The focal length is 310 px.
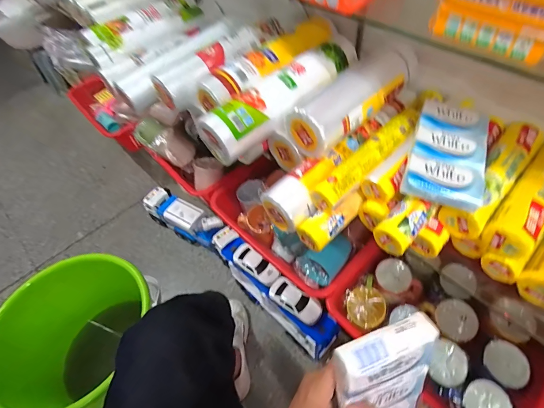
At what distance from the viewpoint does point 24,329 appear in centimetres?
69.6

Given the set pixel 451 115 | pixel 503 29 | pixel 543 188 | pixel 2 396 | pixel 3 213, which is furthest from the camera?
pixel 3 213

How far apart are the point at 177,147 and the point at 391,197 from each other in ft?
2.316

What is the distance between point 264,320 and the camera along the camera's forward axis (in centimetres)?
90.0

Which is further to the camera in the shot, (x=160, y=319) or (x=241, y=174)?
(x=241, y=174)

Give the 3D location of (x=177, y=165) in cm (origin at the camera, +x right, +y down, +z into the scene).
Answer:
(-27.5, -11.4, 94.5)

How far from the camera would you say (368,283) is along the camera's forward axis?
28.11 inches

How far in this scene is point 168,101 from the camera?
59.3 centimetres

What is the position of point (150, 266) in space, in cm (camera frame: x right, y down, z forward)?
(-38.9, 20.5, 104.4)

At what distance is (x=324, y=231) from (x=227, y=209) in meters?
0.505

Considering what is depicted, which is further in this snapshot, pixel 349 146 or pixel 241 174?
pixel 241 174

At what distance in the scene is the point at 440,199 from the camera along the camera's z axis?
37.7 centimetres

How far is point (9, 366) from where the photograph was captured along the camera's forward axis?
68.8 cm

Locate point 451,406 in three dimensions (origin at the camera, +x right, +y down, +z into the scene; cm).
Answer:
(35.5, 39.9, 59.5)

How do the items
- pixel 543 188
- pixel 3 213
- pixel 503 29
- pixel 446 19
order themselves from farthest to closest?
pixel 3 213
pixel 543 188
pixel 446 19
pixel 503 29

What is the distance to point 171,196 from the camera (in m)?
1.095

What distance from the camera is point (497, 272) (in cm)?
40.3

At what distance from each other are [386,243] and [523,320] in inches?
18.46

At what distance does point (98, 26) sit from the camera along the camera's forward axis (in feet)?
2.674

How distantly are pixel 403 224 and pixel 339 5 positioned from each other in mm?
288

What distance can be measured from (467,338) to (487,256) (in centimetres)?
31.4

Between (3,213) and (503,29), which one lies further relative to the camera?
(3,213)

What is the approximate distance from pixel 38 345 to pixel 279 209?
656 millimetres
